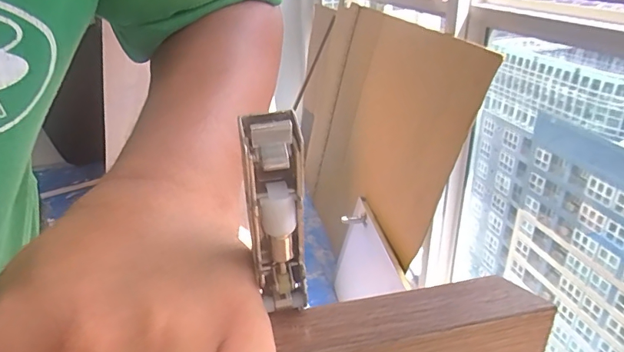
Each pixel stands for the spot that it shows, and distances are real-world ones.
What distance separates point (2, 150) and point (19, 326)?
0.480 ft

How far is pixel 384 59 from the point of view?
5.152 feet

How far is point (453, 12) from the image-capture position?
1140 millimetres

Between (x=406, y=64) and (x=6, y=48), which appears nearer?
(x=6, y=48)

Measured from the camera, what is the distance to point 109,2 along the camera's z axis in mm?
250

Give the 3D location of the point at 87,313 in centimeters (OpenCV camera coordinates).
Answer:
(-5.9, 3.6, 11.5)

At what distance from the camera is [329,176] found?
6.152 feet

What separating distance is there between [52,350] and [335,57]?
1.917 m

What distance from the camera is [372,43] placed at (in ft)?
5.512

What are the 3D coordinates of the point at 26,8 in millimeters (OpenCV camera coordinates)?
(-128, -75, 196)

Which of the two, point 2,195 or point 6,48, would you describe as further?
point 2,195

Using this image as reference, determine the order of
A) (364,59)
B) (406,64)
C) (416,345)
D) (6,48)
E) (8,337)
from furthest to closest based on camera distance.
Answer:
1. (364,59)
2. (406,64)
3. (6,48)
4. (416,345)
5. (8,337)

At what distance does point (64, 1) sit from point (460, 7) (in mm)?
1070

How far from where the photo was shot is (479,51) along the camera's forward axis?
3.424 feet

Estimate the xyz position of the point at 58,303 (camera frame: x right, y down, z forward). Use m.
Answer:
(-0.068, 0.034, 0.116)

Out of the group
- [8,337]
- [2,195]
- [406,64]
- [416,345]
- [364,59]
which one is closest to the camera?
[8,337]

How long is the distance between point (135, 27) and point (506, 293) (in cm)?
25.1

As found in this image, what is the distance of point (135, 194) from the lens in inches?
6.60

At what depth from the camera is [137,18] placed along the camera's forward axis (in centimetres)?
26.6

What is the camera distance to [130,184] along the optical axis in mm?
173

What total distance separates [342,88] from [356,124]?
8.82 inches

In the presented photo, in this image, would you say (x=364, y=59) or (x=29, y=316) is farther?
(x=364, y=59)

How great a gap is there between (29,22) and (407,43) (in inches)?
53.97
